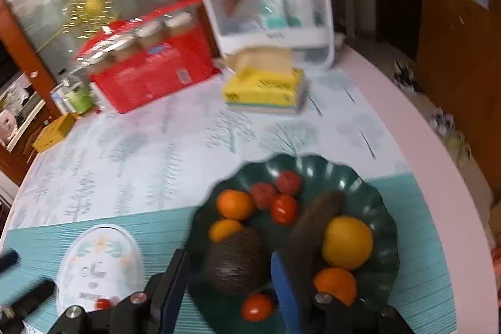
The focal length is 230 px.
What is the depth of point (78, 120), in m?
0.641
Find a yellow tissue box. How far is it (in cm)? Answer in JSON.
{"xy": [263, 90], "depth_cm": 34.8}
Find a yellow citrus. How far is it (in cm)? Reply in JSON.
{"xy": [347, 243], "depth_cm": 18.8}
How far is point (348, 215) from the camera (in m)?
0.241
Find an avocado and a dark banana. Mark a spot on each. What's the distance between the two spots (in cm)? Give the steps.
Avocado: pixel (234, 263), depth ~ 19.9 cm
Dark banana: pixel (314, 222), depth ~ 21.9 cm
Offset in the image plane ~ 8.8 cm
Depth offset = 21.9 - 19.9 = 2.0 cm
Straight-line distance = sqrt(offset in the image plane**2 + depth offset**2) = sqrt(8.8**2 + 2.0**2) = 9.0 cm
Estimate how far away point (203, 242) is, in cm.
26.0
